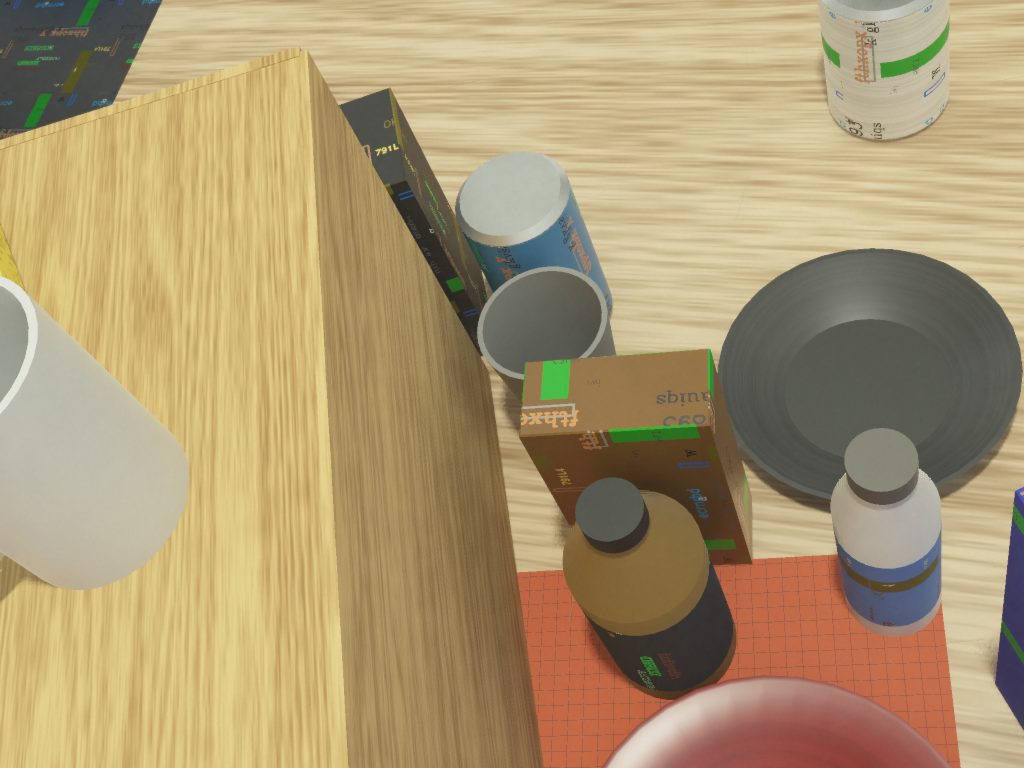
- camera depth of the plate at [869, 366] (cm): 74.4
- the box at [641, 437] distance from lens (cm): 59.0
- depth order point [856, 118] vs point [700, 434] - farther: point [856, 118]
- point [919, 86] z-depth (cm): 78.3
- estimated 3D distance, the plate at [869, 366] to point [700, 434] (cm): 20.3
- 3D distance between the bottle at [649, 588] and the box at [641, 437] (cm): 6.7
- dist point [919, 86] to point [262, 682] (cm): 55.3
